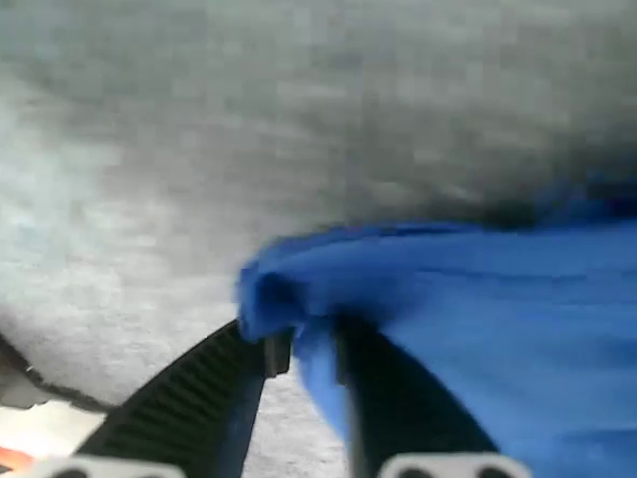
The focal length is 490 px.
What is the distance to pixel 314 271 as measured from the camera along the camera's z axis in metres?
0.110

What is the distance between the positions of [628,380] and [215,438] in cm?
9.3

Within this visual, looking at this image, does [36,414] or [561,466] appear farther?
[36,414]

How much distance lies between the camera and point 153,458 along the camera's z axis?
0.080m

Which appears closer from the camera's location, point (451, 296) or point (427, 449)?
point (427, 449)

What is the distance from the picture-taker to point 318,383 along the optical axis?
5.50 inches

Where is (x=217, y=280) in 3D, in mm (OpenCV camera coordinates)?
(-26, 11, 125)

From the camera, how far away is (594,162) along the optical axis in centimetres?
8.6

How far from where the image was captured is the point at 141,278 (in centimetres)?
13.0

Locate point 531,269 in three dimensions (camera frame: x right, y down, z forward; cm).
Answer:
(4.1, 0.6, 9.6)

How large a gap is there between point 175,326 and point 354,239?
68 millimetres

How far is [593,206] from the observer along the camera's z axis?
0.300 ft

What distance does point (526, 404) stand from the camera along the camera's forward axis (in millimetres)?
126

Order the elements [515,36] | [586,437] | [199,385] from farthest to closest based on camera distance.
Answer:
1. [586,437]
2. [199,385]
3. [515,36]

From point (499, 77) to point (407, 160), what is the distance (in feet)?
0.069

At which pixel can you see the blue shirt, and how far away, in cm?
(484,322), 11.0 cm

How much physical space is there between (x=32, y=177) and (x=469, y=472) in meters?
0.108

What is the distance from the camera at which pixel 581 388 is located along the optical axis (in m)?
0.118
